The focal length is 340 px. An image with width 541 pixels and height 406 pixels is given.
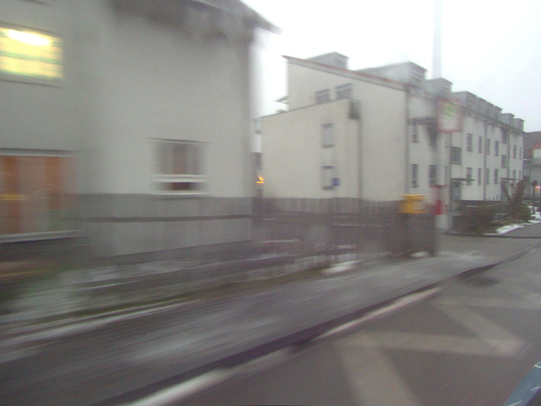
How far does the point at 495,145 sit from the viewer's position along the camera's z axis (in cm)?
3228

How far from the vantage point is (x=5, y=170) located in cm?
807

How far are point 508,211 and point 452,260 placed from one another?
681 inches

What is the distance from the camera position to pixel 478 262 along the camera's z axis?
747cm

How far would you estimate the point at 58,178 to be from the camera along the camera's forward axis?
8.72 m

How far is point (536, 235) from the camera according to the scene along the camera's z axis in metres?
13.3

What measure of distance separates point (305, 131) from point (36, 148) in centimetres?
1811

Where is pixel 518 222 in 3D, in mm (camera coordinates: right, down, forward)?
(13504, 1032, 18062)

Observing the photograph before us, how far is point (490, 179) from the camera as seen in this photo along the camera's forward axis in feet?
103

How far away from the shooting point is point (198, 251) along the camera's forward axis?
22.8ft

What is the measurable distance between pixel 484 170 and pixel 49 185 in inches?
1308

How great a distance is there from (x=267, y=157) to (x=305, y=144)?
4158 mm

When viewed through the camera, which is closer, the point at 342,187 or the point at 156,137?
the point at 156,137

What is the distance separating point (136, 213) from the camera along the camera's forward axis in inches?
157

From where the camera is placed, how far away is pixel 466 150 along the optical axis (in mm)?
26940

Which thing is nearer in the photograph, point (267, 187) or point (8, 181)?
point (8, 181)

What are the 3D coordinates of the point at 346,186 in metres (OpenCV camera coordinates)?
(4.94, -1.00, 21.61)

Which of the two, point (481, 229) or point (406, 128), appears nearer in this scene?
point (481, 229)

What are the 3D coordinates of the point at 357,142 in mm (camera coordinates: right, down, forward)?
(5741, -3836, 22045)

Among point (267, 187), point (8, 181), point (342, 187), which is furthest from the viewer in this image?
point (267, 187)

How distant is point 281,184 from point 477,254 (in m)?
17.9

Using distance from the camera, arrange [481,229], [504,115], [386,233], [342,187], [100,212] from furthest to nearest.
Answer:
[504,115] → [342,187] → [481,229] → [386,233] → [100,212]

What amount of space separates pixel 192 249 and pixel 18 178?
4.84 meters
